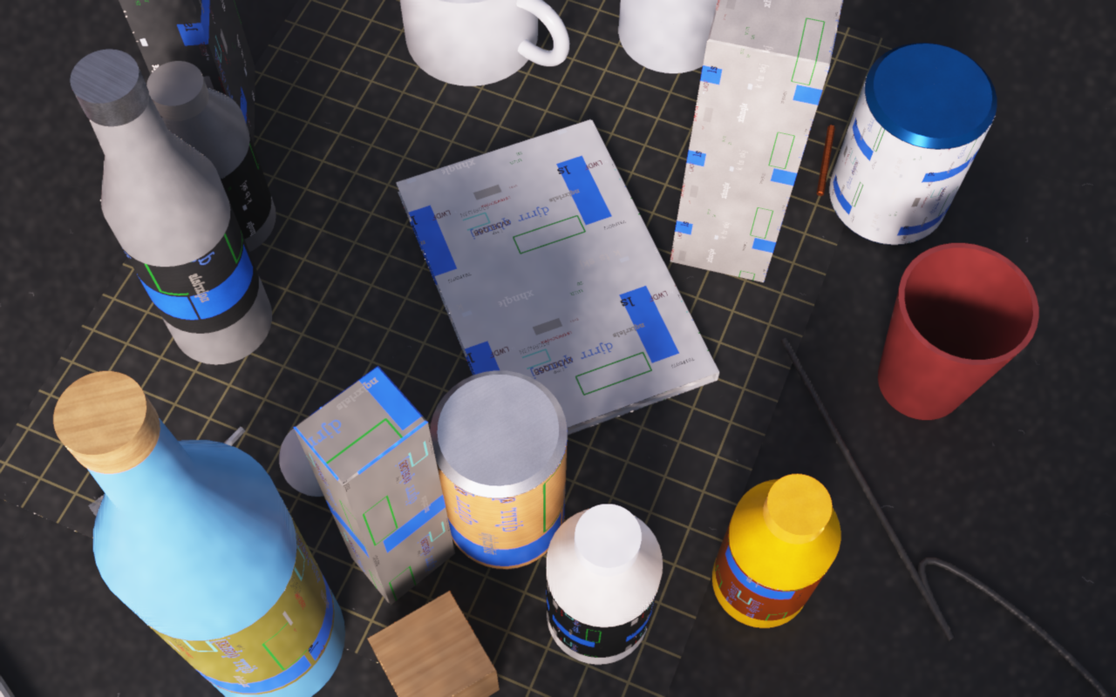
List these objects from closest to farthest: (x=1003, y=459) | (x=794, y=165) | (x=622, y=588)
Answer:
(x=622, y=588), (x=794, y=165), (x=1003, y=459)

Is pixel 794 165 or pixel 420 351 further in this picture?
pixel 420 351

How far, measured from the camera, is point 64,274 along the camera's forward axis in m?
0.793

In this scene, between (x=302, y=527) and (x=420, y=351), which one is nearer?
(x=302, y=527)

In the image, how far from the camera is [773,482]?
638mm

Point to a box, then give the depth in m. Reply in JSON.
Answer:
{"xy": [751, 130], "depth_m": 0.663}

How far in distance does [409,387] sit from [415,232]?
0.106 meters

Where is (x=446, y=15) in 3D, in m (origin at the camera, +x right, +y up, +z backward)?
(-0.069, 0.206, -0.797)

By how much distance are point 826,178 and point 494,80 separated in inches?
8.92

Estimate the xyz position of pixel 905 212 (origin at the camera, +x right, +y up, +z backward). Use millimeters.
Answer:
(206, 81, -766)

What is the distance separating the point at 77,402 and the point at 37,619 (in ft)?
1.070

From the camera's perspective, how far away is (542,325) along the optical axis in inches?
30.09

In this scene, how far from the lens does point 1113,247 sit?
0.807 meters

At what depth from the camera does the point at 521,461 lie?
1.993 ft

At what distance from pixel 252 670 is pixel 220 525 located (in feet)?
0.435

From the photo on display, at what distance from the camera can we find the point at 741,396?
75.7 cm

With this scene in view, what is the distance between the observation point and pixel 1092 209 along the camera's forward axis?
0.819 metres

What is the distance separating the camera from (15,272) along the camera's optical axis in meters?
0.793
